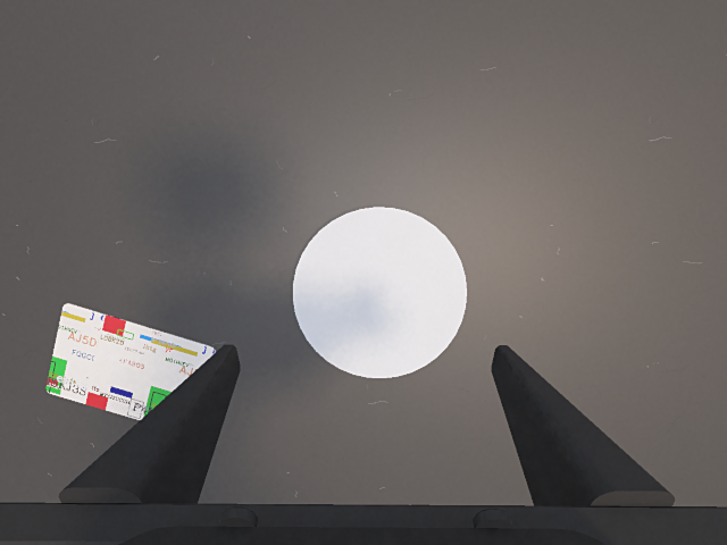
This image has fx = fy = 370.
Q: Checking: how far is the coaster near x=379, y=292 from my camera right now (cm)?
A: The camera is 19.6 cm from the coaster near x=379, y=292.
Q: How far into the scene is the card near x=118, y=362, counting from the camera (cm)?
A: Approximately 20.6 cm.
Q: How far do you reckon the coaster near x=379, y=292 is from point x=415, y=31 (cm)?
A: 13.1 cm
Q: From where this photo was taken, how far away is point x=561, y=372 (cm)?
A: Estimated at 20.4 cm.
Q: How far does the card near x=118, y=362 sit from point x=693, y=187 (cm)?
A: It comes to 31.9 cm.
